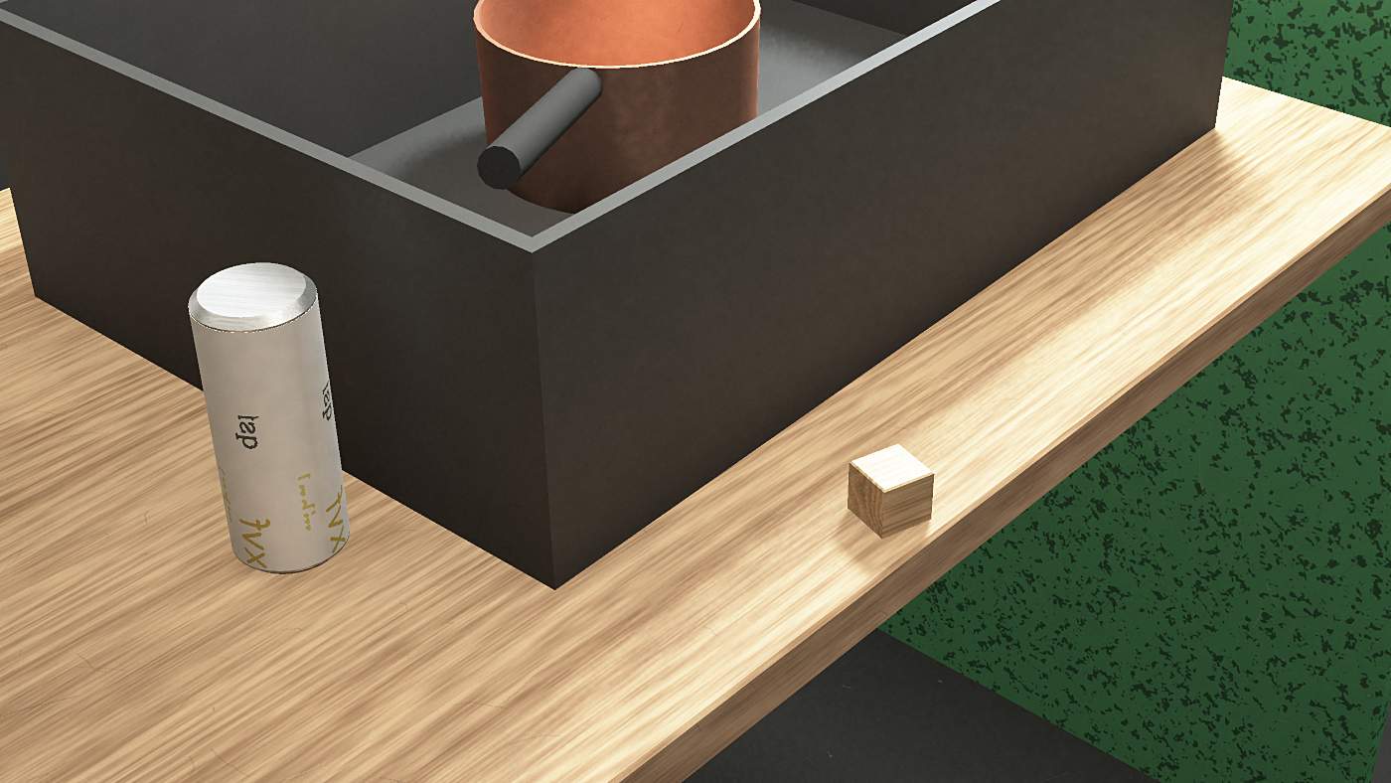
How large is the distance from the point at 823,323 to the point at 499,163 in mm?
175

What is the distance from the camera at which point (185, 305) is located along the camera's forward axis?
38.16 inches

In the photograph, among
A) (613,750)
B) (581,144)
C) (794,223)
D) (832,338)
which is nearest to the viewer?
(613,750)

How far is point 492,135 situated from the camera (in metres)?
1.165

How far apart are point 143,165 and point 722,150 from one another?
0.294 m

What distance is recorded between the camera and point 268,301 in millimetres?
807

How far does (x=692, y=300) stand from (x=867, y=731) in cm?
104.7

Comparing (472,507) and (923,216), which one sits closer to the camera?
(472,507)

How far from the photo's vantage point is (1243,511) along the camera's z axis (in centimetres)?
157.4

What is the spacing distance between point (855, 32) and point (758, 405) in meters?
0.506

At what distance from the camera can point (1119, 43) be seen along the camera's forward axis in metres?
1.091

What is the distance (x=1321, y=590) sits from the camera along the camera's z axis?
1.553 metres

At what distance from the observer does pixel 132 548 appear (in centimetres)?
88.8

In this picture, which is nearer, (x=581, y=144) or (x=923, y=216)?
(x=923, y=216)

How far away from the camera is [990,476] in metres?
0.925

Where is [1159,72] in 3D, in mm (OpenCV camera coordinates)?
(273, -187, 1145)

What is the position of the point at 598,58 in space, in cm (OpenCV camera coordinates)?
(-6.2, -21.5, 125.8)
